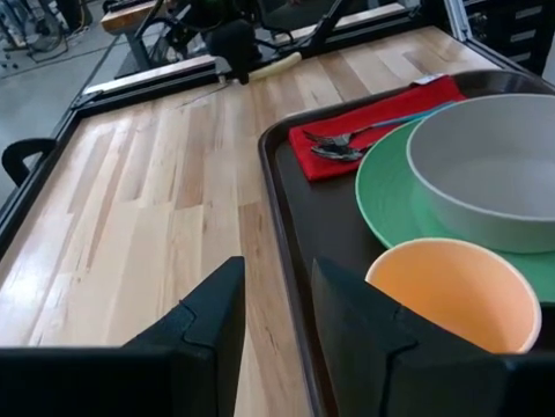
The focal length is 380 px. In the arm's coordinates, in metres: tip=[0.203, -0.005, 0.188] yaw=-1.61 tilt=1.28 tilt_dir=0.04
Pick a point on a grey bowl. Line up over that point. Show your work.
Grey bowl: at (525, 162)
Where the gripper would land: below the image
Gap right in the image ~ 0.224 m
Gap up in the image ~ 0.243 m
Image right, in the arm's axes = (cos(yaw), sin(yaw)) = (cos(-1.61), sin(-1.61)) = (-0.039, -0.999)
Image up, in the arm's axes = (-sin(yaw), cos(yaw)) = (0.999, -0.039)
Move = gap right * image right + gap up * image up = 0.224 * (-0.039, -0.999) + 0.243 * (0.999, -0.039) = (0.234, -0.233) m
Goal = tip + move = (0.203, -0.005) + (0.234, -0.233) = (0.437, -0.238) m
Distance to move = sqrt(0.234**2 + (-0.233)**2) = 0.330 m
Already lined up (within 0.02 m)? 0.330 >= 0.02, so no
